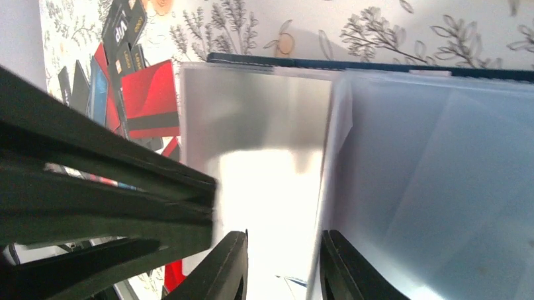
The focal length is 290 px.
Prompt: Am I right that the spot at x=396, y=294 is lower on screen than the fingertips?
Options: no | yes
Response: yes

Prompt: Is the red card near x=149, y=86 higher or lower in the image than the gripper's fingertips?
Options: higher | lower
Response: higher

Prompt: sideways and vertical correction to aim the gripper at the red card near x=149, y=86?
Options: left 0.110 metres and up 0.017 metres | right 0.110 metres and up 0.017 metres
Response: left 0.110 metres and up 0.017 metres

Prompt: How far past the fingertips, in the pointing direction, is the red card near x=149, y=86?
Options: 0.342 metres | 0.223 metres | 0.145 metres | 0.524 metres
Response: 0.145 metres

